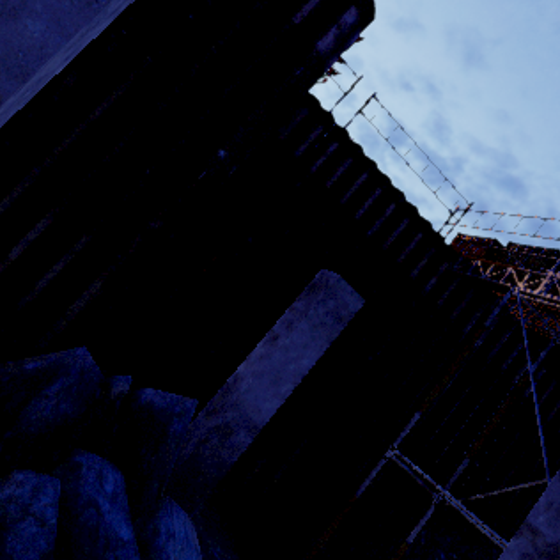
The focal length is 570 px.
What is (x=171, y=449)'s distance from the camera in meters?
6.22

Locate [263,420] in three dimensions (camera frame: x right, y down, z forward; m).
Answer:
(-0.30, 1.92, 8.73)

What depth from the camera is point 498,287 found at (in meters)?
14.1

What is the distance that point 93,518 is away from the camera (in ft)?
15.1

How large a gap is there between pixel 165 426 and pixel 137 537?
1.14 metres

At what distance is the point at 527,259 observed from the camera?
2297cm

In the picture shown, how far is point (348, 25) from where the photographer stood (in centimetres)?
773

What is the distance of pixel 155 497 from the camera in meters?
5.96

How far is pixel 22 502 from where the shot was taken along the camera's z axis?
413cm

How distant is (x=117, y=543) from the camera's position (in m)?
4.71

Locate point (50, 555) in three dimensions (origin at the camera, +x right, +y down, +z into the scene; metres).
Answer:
(-1.53, 1.75, 3.99)

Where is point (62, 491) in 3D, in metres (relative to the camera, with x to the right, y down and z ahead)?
(-1.69, 1.56, 4.58)

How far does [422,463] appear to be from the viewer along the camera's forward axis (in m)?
14.8
